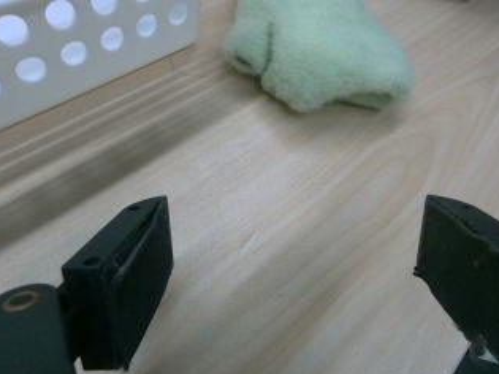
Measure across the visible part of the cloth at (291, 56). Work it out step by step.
Physical span ≈ 7.8 cm
Endpoints: (227, 56), (404, 56)
Span in pixels = 404 - 227 = 177 px
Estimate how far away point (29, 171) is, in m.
0.120
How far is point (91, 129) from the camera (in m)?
0.133
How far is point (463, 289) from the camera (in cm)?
7.6
